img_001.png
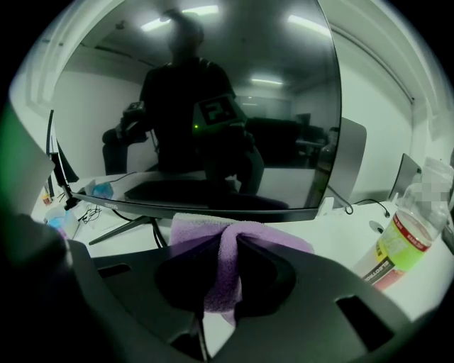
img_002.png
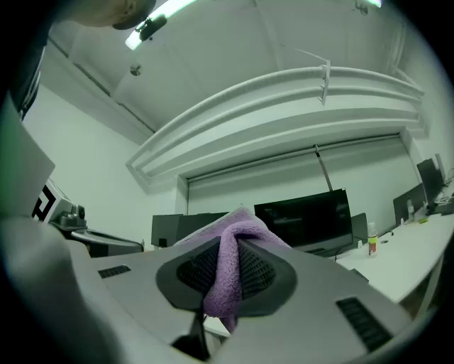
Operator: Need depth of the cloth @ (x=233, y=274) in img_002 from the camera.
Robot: 88mm.
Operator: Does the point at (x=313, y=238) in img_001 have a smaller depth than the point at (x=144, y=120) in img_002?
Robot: Yes.
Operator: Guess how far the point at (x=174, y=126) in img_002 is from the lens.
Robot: 970mm.
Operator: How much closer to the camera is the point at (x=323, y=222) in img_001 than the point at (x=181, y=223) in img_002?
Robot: 644mm.
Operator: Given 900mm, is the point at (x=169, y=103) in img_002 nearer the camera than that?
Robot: No.
